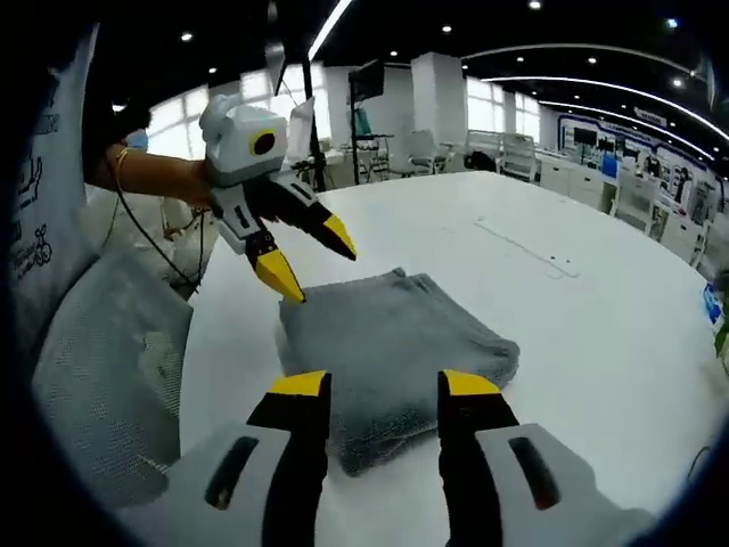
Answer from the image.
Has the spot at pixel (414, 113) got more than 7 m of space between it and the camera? nope
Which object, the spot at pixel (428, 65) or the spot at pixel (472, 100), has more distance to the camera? spot at pixel (472, 100)
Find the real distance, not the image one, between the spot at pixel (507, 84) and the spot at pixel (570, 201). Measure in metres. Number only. 6.27
